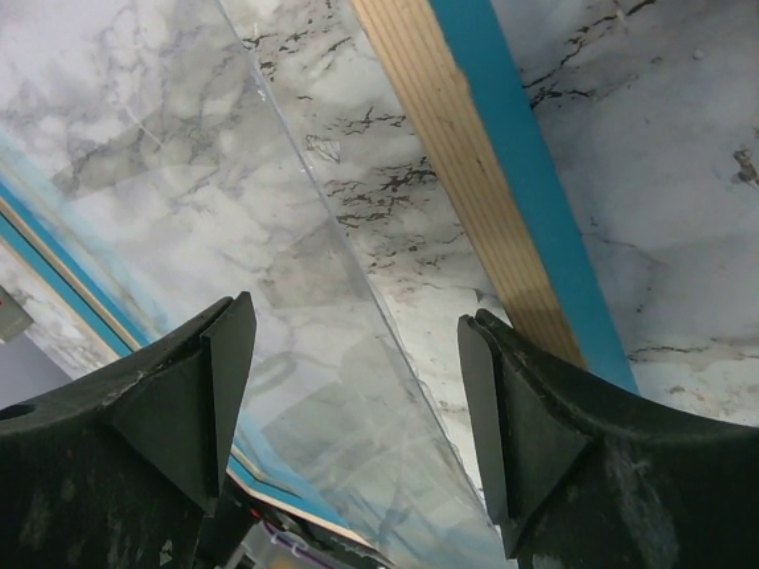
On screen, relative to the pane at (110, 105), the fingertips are lower.
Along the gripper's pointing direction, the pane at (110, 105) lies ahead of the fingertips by 3.3 inches.
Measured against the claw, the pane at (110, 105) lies left.
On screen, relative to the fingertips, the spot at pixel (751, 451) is lower.
